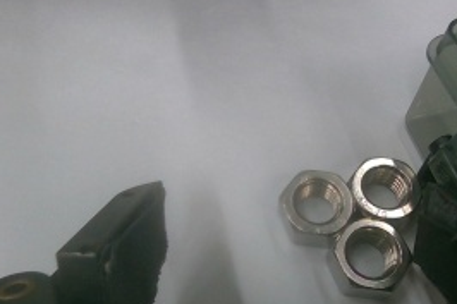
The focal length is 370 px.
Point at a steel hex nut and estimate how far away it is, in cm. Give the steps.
Position in the image: (316, 186)
Edges: (316, 170), (316, 244)
Size in the image = 244 − 170 = 74 px
True size ≈ 2.3 cm
Depth = focal length × true size / size in the image = 370 × 2.3 / 74 = 11.5 cm
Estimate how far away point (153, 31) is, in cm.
16.2
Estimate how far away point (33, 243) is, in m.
0.125
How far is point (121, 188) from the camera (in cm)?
13.1
